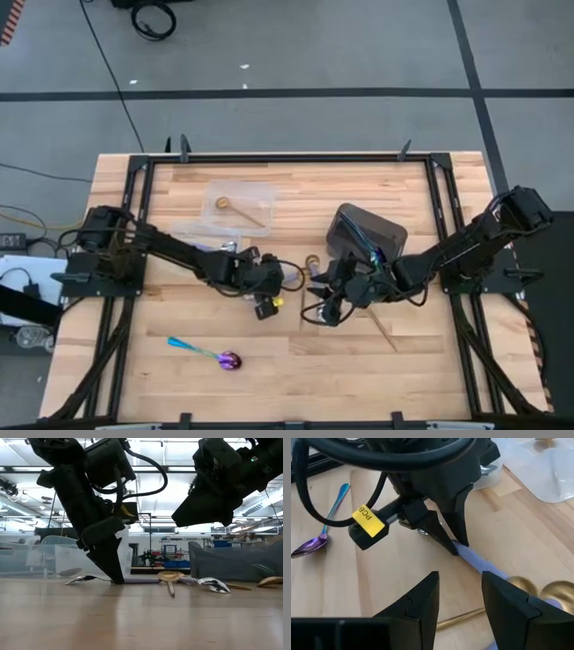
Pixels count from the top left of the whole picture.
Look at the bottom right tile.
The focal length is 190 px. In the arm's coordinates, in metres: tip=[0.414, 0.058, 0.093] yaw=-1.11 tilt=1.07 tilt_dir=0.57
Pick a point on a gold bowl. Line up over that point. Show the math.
Gold bowl: pixel (563, 596)
Spot straight below the gripper: (475, 630)
Error right in the image ~ 0.086 m
Error up in the image ~ 0.023 m
Image right, in the arm's axes = (cos(yaw), sin(yaw)) = (cos(-1.11), sin(-1.11)) = (0.445, -0.896)
Image up, in the arm's axes = (-sin(yaw), cos(yaw)) = (0.896, 0.445)
Move = error right * image right + error up * image up = 0.086 * (0.445, -0.896) + 0.023 * (0.896, 0.445) = (0.059, -0.067) m
Target = tip + move = (0.414, 0.058) + (0.059, -0.067) = (0.473, -0.009) m
Length of the move = sqrt(0.059**2 + (-0.067)**2) = 0.089 m
Lined up before moving (within 0.02 m)? 0.089 >= 0.02, so no
